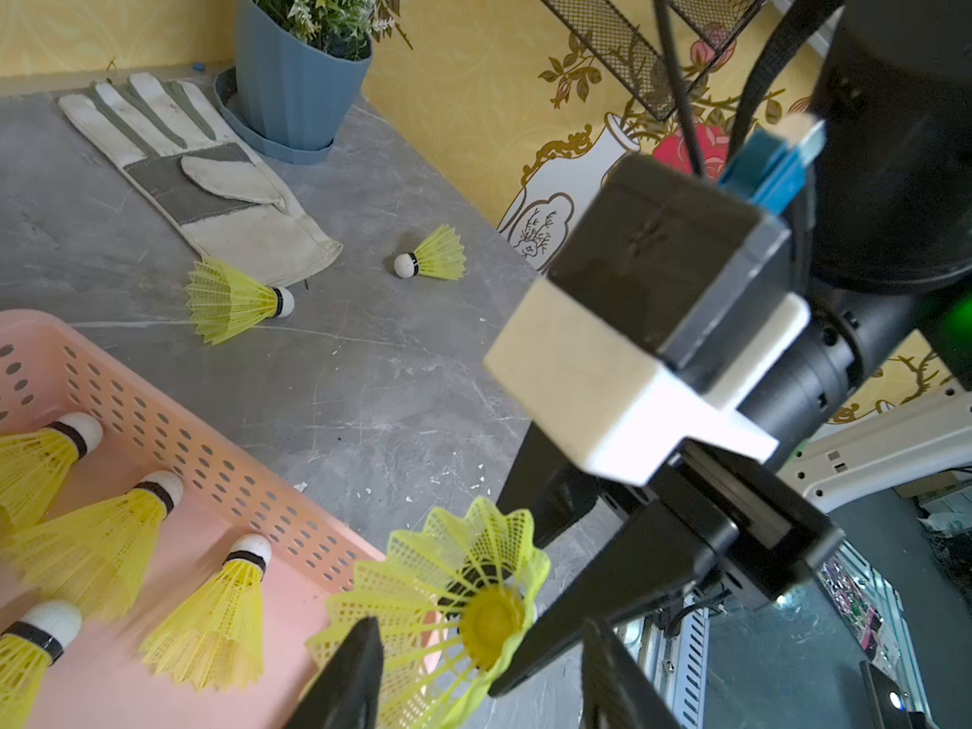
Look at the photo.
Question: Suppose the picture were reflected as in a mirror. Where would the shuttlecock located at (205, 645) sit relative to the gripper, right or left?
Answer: right

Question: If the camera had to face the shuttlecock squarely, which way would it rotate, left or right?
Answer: left

